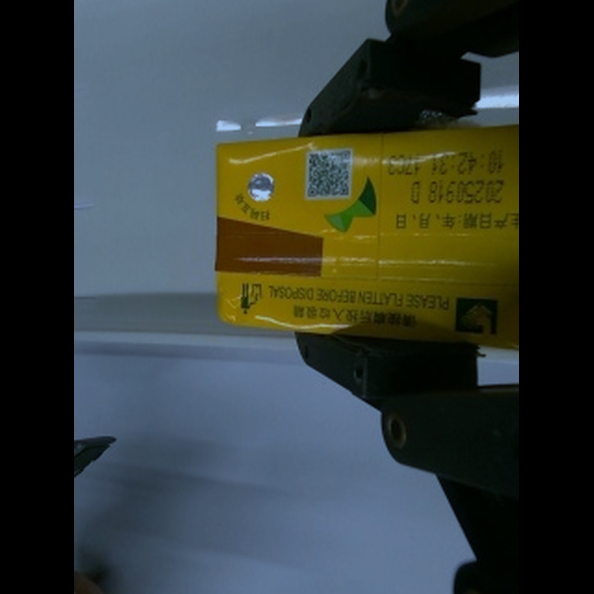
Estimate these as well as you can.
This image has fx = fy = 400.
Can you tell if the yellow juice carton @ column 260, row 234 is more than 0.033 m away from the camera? yes
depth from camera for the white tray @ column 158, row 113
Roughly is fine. about 0.22 m
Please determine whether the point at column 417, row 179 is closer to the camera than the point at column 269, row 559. yes
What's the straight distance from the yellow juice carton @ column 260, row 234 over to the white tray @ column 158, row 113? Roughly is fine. about 0.18 m
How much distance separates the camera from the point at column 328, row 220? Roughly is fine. about 0.08 m
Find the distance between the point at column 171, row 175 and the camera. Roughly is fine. about 0.22 m
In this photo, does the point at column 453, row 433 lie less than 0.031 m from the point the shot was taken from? no
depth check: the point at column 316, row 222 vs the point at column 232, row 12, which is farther the point at column 232, row 12
